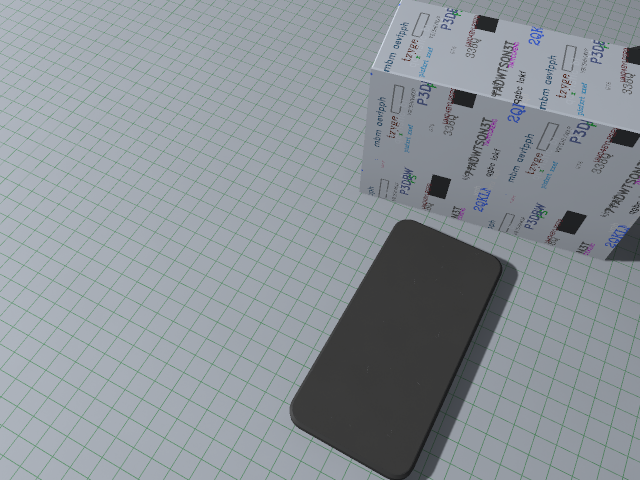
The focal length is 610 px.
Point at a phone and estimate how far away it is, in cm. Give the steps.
Pixel: (397, 349)
Endpoints: (338, 321), (455, 373)
Size in pixels = √((455 − 338)² + (373 − 321)²) = 128 px
Actual size ≈ 7.0 cm
Distance = focal length × actual size ÷ size in pixels = 610 × 7.0 ÷ 128 = 33.4 cm
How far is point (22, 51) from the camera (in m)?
0.476
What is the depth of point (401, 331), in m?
0.342
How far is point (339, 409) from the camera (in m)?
0.318
